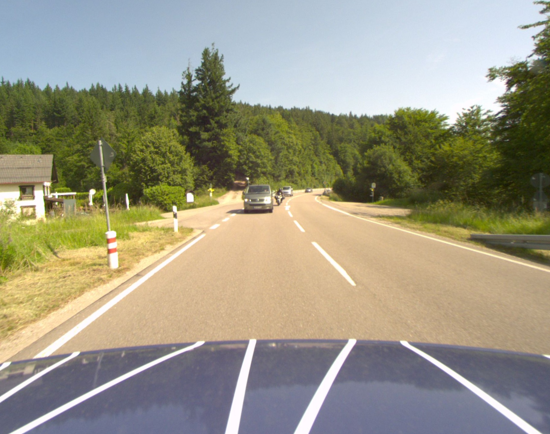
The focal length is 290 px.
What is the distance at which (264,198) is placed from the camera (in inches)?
791

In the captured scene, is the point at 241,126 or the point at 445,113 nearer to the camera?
the point at 445,113

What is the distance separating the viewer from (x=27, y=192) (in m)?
35.2

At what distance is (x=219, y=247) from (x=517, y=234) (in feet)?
28.7

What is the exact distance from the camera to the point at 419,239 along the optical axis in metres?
9.67

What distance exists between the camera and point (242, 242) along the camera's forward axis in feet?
31.1

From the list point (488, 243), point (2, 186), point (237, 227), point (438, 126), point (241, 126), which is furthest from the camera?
point (241, 126)

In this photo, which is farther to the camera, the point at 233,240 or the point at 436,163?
the point at 436,163

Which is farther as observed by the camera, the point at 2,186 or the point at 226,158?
the point at 226,158

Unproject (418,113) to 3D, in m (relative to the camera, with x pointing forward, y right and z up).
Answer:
(53.54, 25.52, 18.68)

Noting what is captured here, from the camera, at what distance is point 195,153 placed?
66.2 meters

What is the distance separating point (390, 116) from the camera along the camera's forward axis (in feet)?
183

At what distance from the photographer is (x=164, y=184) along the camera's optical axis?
40.2 meters

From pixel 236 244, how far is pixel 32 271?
16.5 feet

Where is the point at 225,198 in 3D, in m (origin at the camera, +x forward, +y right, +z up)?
(48.12, -8.39, 3.15)

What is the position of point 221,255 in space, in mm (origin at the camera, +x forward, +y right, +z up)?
(7638, -1403, -988)

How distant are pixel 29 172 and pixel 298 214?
123ft

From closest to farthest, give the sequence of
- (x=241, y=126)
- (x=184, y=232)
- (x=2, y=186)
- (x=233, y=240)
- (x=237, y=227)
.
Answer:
(x=233, y=240)
(x=184, y=232)
(x=237, y=227)
(x=2, y=186)
(x=241, y=126)

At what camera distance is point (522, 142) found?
22446 millimetres

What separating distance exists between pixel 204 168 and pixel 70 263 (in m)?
54.0

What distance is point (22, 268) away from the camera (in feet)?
19.4

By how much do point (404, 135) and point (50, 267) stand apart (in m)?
53.9

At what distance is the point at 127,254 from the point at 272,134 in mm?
70163
